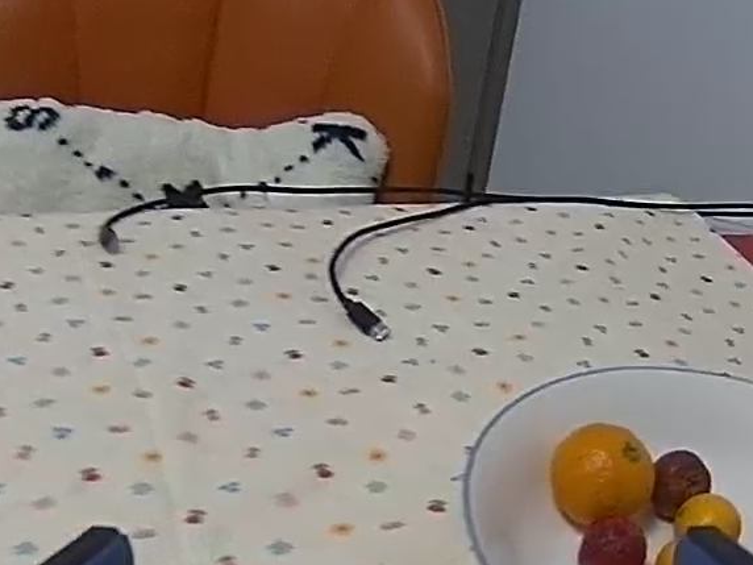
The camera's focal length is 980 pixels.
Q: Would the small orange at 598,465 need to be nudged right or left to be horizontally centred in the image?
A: left
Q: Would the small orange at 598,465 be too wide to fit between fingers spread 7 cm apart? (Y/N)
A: N
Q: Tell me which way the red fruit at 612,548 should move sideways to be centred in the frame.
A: left
